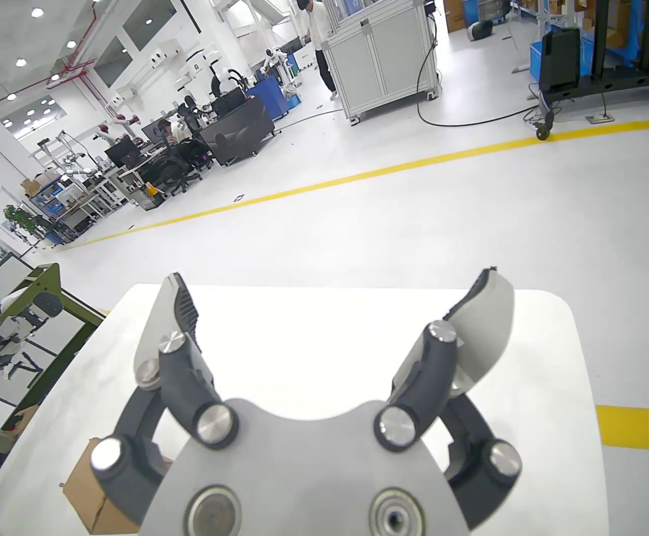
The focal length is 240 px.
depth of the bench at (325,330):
0.4 m.
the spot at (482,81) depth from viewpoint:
2.3 m.
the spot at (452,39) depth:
4.1 m.
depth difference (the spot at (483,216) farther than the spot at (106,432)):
0.8 m.
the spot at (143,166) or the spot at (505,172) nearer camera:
The spot at (505,172).
